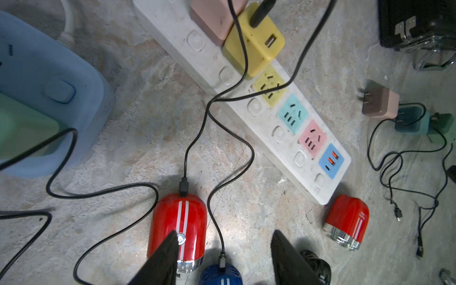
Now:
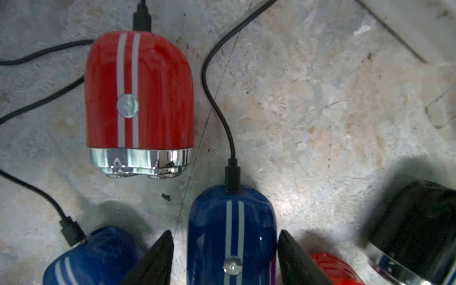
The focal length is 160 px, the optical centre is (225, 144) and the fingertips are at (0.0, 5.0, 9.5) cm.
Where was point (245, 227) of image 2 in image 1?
out of view
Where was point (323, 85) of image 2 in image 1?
[265, 206]
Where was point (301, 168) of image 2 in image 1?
[254, 248]
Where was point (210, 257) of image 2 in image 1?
out of view
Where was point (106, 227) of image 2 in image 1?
out of view
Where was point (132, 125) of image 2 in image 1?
[181, 248]
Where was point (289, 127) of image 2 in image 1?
[249, 227]
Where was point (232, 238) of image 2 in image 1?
out of view
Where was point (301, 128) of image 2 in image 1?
[254, 227]
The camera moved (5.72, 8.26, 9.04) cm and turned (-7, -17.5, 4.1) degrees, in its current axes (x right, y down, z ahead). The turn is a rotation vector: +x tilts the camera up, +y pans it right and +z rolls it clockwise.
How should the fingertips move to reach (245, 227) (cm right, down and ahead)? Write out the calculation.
Match in image 1: out of view, so can't triangulate
Depth by eye ≈ 8.5 cm
Right of the camera ≈ 1.1 cm
Down from the camera ≈ 4.1 cm
Offset = (right, down, depth) − fingertips = (1.1, 4.1, 8.5) − (0.0, 5.0, 9.5) = (1.1, -0.9, -1.0) cm
Is that point where the fingertips would close? maybe
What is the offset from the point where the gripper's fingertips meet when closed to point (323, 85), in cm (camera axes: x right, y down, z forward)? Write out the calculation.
Match in image 1: (265, 206)
Lens distortion: small, but non-square pixels can throw off triangulation
Depth by eye ≈ 10.6 cm
Right of the camera ≈ 6.6 cm
Down from the camera ≈ -3.7 cm
Offset = (right, down, depth) − fingertips = (6.6, -3.7, 10.6) − (0.0, 5.0, 9.5) = (6.6, -8.7, 1.1) cm
Is that point where the fingertips would close? no
